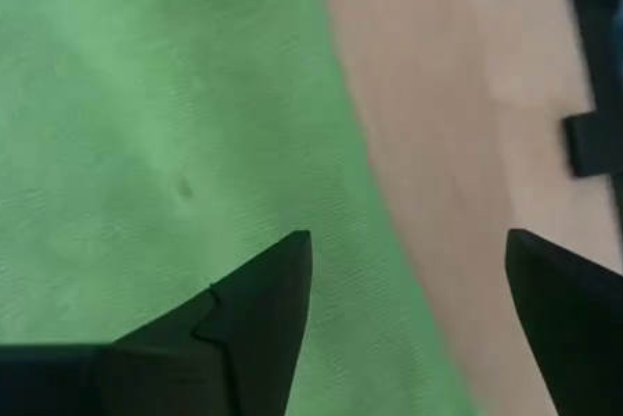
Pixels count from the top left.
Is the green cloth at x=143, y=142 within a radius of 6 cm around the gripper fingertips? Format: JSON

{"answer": false}

